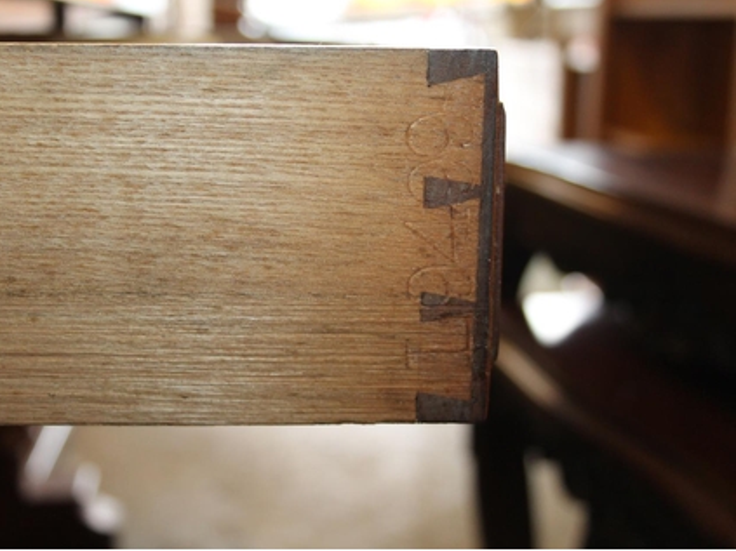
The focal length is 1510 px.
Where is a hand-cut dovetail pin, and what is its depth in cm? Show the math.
Pixel: (448, 192)
Opposite edges: (425, 192), (481, 192)
Size in pixels = 481 - 425 = 56 px
Physical size ≈ 1.5 cm
Depth = focal length · physical size / size in pixels = 1510 · 1.5 / 56 = 40.4 cm
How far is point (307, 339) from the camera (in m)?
0.414
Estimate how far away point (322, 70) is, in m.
0.398
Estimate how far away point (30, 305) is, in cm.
41.5
